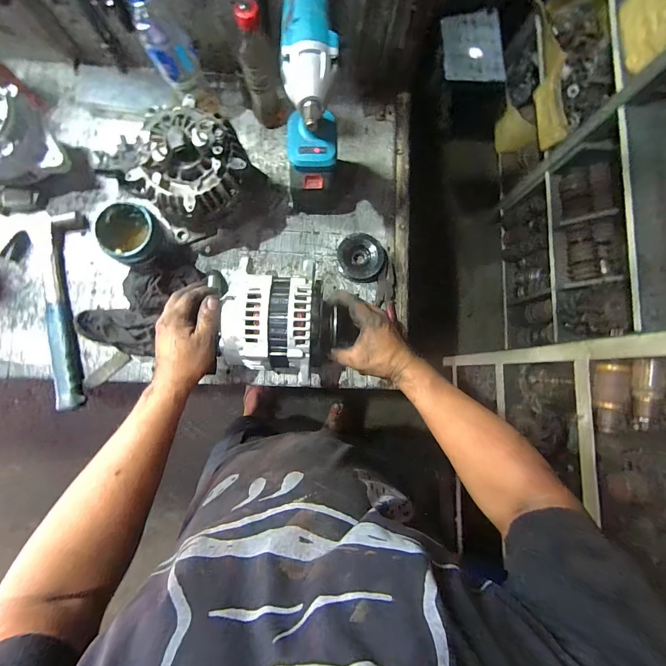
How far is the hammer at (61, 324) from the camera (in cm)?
57.1
